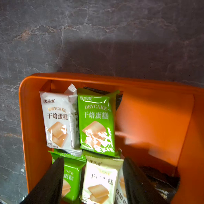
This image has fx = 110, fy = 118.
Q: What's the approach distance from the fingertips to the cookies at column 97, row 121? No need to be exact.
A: ~0.05 m
